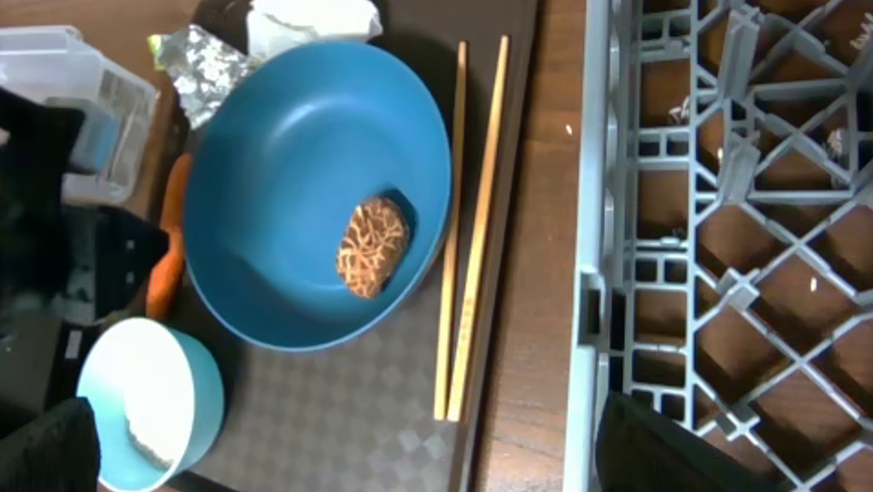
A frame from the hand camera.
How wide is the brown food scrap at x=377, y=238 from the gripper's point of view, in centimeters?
About 3.8 cm, judging by the image.

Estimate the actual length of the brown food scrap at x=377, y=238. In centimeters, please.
Looks like 6.2 cm.

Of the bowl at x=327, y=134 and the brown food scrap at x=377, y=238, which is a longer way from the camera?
I'd go with the bowl.

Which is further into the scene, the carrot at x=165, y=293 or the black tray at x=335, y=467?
The carrot is deeper.

